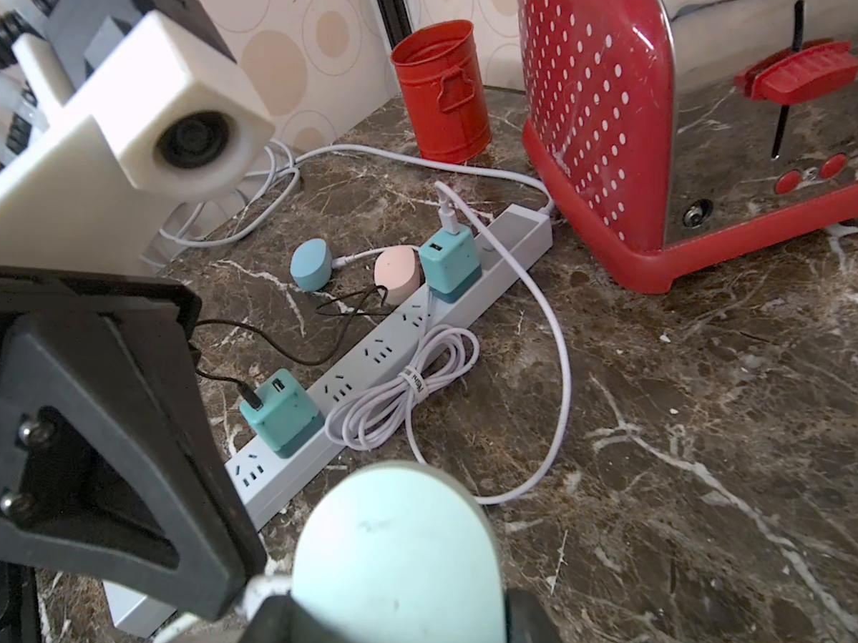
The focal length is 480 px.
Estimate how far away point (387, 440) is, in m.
0.363
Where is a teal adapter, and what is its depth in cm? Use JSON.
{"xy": [289, 418], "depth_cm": 32.7}
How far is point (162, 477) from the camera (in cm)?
11.7
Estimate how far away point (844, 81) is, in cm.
24.8
